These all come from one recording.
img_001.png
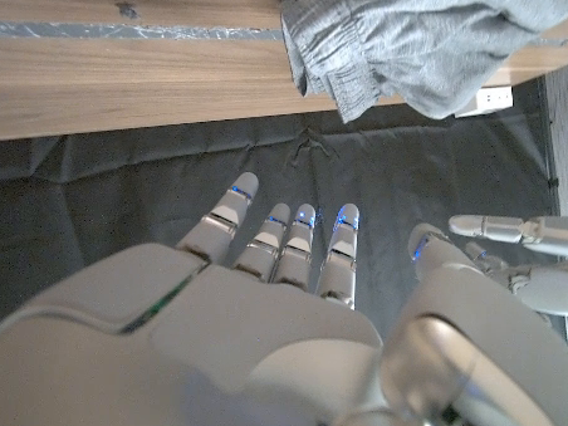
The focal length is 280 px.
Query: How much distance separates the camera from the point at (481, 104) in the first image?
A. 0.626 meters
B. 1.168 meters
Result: A
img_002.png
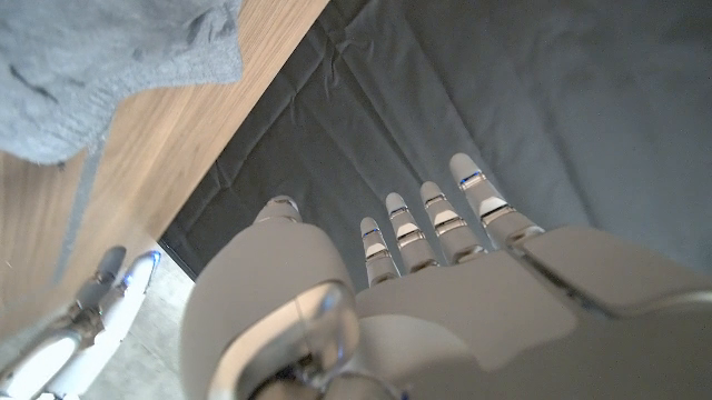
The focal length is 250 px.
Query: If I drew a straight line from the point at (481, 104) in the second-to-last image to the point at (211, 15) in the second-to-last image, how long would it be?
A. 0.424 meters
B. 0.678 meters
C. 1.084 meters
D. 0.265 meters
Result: B
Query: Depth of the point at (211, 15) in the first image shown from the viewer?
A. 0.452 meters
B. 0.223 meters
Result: B
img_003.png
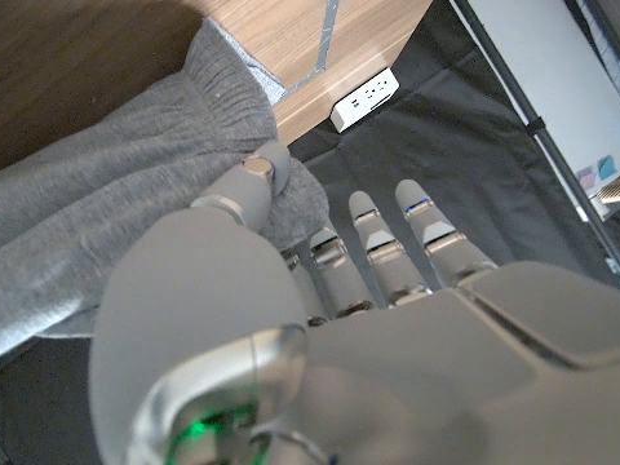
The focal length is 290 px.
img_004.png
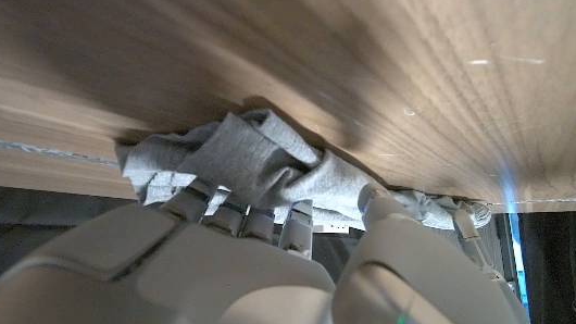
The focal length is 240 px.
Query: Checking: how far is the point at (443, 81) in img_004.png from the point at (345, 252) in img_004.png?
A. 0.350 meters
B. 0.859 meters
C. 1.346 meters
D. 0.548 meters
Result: B
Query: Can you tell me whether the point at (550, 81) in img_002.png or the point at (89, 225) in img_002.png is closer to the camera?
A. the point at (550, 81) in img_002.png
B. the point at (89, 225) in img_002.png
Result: A
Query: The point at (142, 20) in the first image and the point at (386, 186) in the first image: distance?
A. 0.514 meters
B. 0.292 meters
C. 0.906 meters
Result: A
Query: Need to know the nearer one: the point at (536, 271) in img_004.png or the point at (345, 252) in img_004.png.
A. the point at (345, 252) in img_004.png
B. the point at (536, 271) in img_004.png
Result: A
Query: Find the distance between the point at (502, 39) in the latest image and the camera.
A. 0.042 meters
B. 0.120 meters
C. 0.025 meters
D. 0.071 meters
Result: D
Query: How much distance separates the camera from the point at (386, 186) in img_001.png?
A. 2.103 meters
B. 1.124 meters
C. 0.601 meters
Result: C
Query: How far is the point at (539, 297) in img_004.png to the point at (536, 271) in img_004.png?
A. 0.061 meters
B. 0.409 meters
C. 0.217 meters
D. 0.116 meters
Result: D
